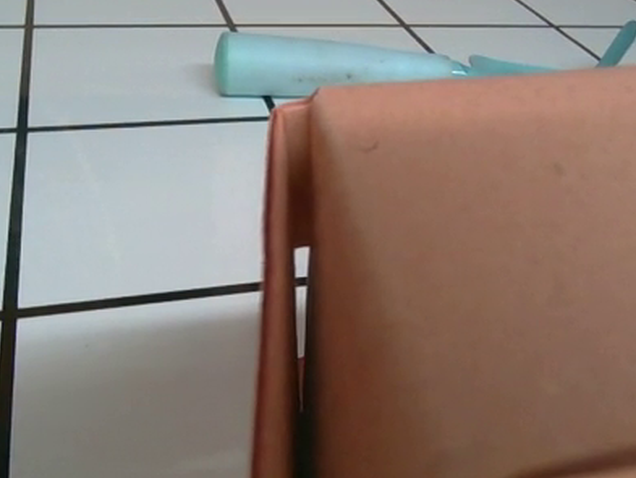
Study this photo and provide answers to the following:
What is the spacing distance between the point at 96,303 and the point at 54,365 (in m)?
0.02

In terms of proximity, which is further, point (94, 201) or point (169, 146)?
point (169, 146)

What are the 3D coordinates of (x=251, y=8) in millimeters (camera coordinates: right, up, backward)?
(-37, 128, -368)

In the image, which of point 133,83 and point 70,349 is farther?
point 133,83

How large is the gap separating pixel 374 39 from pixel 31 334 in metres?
0.25

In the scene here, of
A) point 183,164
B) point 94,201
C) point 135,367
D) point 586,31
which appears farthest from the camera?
point 586,31

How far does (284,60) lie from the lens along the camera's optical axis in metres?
0.27

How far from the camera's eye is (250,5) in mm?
370

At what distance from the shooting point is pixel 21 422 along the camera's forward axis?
0.14m

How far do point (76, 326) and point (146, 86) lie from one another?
143mm

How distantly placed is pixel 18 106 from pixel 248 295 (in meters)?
0.14

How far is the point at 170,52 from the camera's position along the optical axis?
310 millimetres

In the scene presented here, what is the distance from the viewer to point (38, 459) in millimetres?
136

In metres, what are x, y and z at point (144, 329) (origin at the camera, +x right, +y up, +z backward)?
(-0.047, -0.024, -0.170)

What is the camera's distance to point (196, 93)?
11.04 inches

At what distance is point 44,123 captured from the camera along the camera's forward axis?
0.25 metres

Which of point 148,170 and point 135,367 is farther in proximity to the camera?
point 148,170

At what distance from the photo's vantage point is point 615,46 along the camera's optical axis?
32.8 cm

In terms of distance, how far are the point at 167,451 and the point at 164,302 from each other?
0.161ft

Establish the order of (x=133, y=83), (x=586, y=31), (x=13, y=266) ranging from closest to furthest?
1. (x=13, y=266)
2. (x=133, y=83)
3. (x=586, y=31)

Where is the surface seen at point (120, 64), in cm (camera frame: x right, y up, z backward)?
(-9.0, 7.9, -29.5)

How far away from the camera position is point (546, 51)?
0.37 metres

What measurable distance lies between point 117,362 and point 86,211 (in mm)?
66
